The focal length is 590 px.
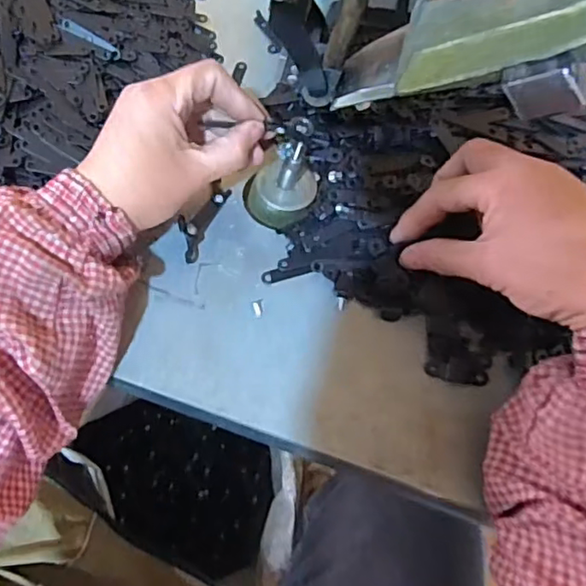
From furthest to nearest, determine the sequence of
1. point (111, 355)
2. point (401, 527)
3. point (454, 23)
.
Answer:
1. point (401, 527)
2. point (111, 355)
3. point (454, 23)

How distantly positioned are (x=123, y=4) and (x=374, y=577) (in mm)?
496

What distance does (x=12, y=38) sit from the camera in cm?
37.7

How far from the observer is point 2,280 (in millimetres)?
275

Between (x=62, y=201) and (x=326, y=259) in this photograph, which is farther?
(x=326, y=259)

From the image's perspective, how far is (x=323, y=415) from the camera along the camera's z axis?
36.4 centimetres

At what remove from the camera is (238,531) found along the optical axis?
0.85 meters

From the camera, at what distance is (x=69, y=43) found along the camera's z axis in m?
0.39

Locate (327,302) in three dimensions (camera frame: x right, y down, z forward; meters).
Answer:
(0.016, 0.003, 0.386)

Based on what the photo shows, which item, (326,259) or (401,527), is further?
(401,527)

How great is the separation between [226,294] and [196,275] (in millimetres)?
22

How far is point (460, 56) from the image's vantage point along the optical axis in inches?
8.98

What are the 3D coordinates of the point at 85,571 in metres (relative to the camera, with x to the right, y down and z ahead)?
(-0.188, 0.243, 0.529)

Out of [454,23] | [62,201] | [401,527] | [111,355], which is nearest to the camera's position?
[454,23]

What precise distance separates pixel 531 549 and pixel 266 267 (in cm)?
19.1

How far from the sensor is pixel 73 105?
1.243 ft

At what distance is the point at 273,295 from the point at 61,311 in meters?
0.14

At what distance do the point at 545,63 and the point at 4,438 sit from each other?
0.944 ft

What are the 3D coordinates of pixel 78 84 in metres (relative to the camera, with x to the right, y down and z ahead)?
(-0.154, -0.151, 0.384)

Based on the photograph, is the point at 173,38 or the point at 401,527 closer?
the point at 173,38

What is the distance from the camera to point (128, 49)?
1.343ft

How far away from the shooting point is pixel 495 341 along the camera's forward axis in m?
0.41

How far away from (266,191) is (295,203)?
0.02 m
